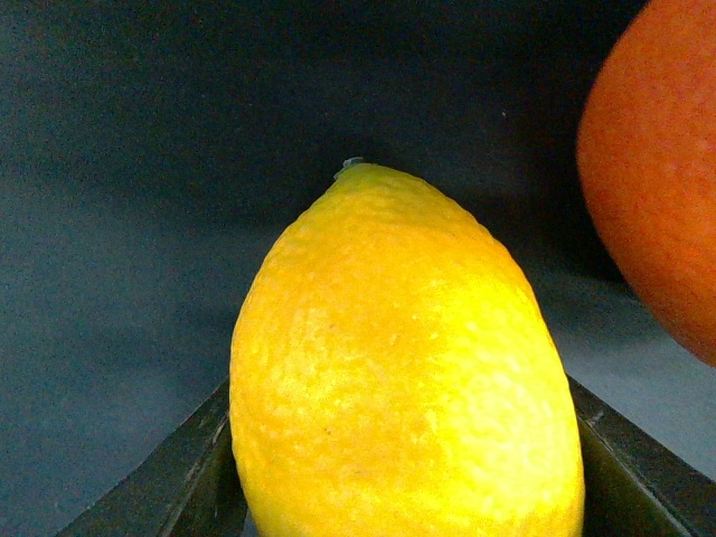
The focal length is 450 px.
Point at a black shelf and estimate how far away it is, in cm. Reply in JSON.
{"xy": [135, 168], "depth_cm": 11.0}
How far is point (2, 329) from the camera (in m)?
0.111
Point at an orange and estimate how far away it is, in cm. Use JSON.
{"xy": [660, 168], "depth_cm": 6.8}
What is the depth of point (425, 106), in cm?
11.1
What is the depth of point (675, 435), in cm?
11.8
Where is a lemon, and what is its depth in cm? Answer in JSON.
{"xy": [403, 358], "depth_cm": 5.9}
